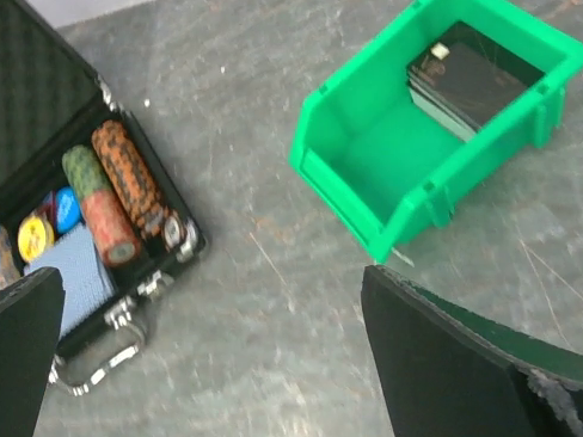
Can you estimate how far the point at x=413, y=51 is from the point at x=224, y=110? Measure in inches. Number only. 7.8
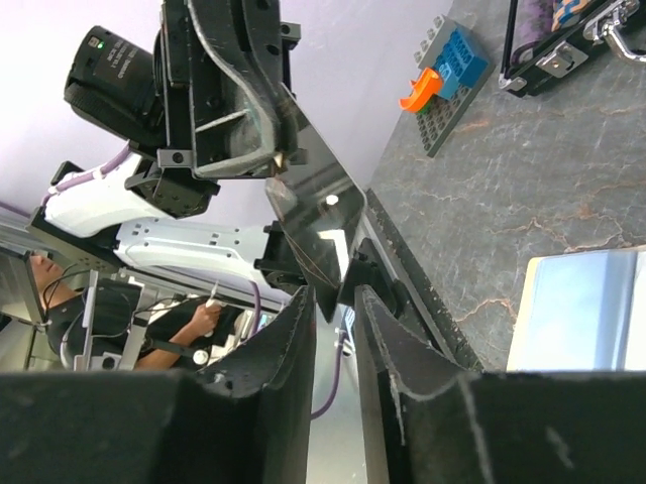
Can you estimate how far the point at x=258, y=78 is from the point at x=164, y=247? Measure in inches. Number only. 15.1
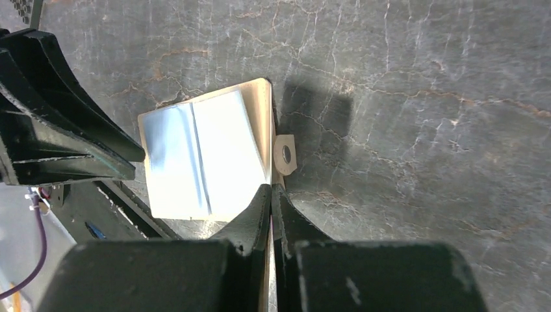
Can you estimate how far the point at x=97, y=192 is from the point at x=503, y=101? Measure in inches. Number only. 15.9
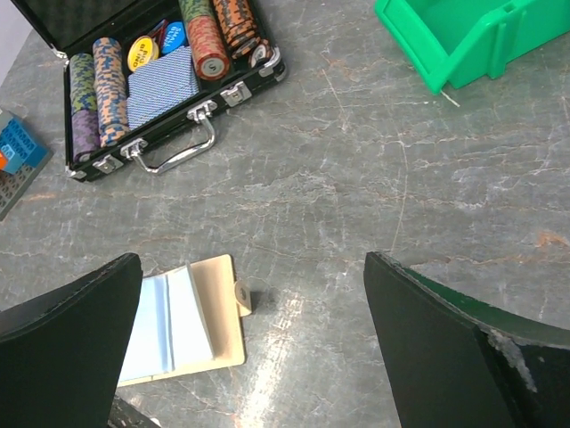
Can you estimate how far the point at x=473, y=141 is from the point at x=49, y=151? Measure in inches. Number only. 21.4
